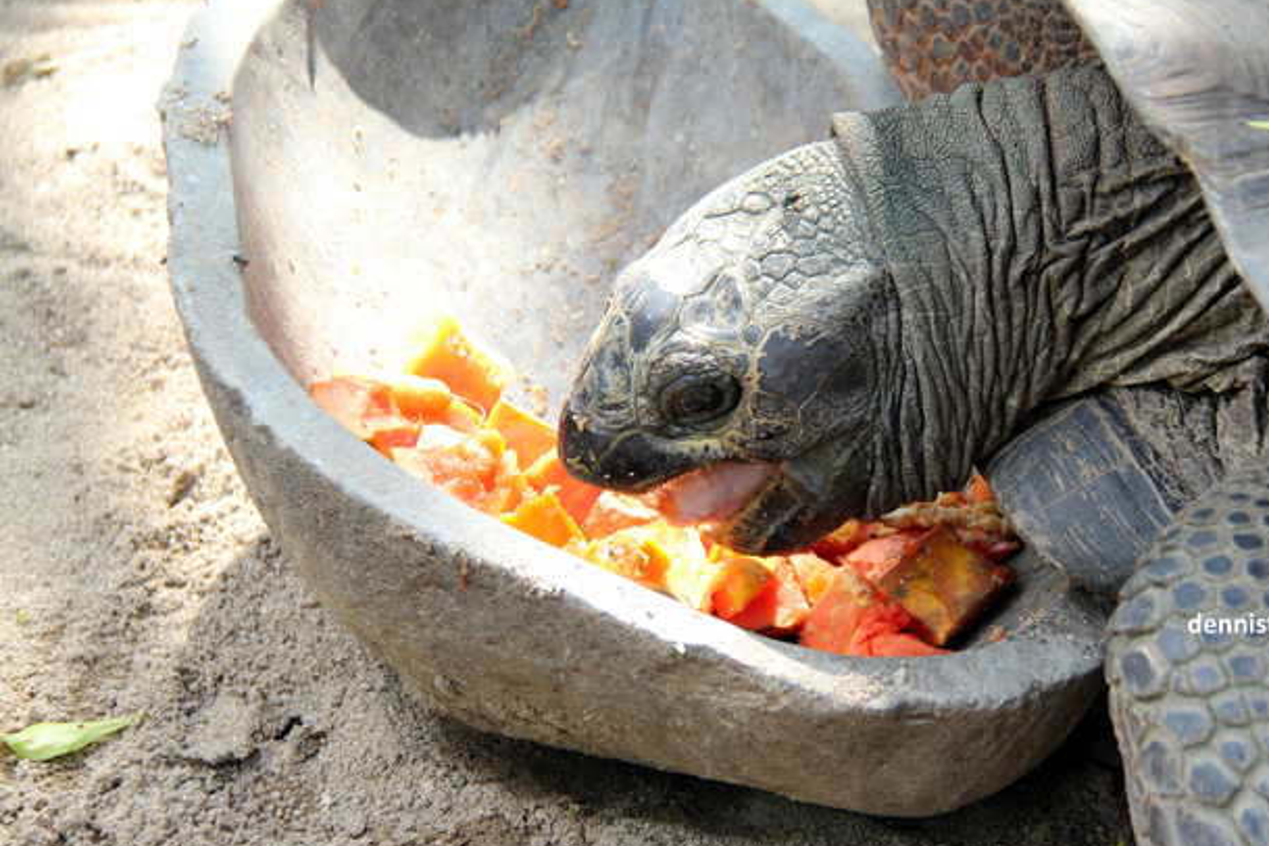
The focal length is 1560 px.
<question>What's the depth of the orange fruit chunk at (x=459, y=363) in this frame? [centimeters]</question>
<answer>64.0 cm.</answer>
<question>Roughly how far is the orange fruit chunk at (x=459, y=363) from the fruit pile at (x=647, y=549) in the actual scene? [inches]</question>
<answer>5.0 in.</answer>
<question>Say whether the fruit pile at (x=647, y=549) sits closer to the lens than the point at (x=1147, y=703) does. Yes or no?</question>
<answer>No.</answer>
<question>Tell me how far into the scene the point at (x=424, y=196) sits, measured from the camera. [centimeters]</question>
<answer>70.8 cm.</answer>
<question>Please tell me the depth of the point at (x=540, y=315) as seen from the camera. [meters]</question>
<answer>0.713 m.</answer>
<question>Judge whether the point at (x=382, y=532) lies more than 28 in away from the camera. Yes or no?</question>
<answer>No.</answer>
